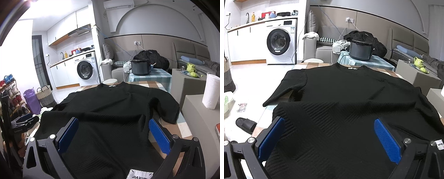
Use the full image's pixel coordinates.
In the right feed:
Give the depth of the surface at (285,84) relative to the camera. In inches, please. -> Close to 15.6 in.
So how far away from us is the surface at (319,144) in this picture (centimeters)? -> I'd say 20.5 cm.
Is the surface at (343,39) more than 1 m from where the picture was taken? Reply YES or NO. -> YES
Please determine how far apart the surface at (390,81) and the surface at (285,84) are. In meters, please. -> About 0.495 m apart.
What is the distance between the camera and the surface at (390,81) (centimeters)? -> About 49.8 cm from the camera.
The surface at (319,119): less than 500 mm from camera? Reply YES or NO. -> YES
